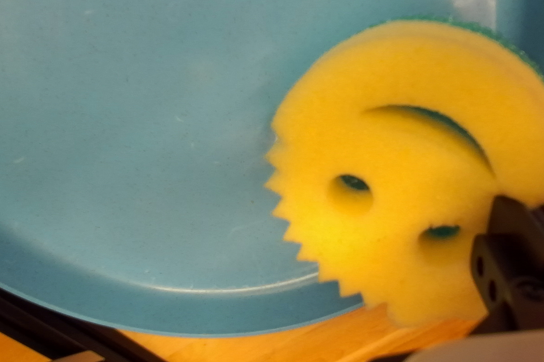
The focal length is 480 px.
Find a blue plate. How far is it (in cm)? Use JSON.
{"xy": [126, 161], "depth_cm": 19.5}
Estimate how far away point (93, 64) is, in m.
0.17
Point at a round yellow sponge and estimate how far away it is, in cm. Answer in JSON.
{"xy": [441, 89], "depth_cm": 13.1}
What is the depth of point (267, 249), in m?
0.23
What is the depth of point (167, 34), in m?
0.17
